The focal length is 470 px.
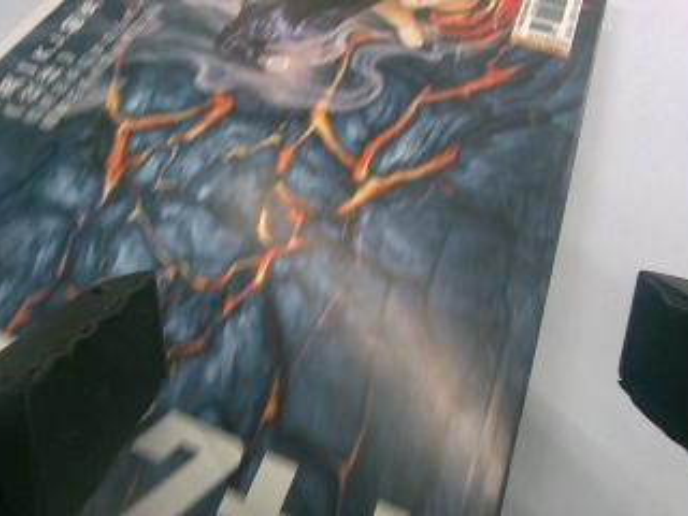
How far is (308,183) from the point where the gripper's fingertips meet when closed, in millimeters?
37

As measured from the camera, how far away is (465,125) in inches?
5.35

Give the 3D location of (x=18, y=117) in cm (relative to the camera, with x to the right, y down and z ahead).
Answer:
(-9.9, -4.3, 14.3)

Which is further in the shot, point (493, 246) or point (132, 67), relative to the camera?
point (132, 67)

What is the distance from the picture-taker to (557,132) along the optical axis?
0.13 metres

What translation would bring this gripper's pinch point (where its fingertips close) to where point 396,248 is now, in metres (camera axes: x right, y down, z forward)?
(0.003, -0.009, 0.005)

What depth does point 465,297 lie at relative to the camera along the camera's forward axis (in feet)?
0.36

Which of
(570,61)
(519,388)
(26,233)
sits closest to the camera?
(519,388)

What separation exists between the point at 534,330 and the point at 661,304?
0.04 metres

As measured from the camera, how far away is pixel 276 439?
9.7 cm

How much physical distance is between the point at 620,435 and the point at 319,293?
0.09 metres

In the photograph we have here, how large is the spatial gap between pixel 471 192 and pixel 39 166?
122 millimetres

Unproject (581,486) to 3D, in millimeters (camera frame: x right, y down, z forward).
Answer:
(59, 57, 114)

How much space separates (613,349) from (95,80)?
177mm

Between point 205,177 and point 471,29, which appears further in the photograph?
point 471,29

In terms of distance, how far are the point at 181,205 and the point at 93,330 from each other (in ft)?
0.21

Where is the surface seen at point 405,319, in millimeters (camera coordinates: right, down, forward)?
(14, 14, 109)

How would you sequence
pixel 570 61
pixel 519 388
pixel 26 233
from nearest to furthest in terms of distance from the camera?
pixel 519 388 < pixel 26 233 < pixel 570 61

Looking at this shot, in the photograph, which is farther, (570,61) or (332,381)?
(570,61)

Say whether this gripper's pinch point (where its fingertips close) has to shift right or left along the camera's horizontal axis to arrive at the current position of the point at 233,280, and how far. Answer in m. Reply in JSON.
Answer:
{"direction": "left", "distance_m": 0.037}

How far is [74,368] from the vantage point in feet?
0.20

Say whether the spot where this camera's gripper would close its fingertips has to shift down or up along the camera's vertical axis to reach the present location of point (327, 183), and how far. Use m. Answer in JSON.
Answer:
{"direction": "up", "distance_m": 0.027}

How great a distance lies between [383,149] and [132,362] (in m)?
0.09

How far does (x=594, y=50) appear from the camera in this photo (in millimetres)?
150

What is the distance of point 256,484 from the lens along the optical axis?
9.3 centimetres

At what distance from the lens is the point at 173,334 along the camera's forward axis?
10.9 cm

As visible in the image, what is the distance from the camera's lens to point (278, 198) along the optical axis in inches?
4.95
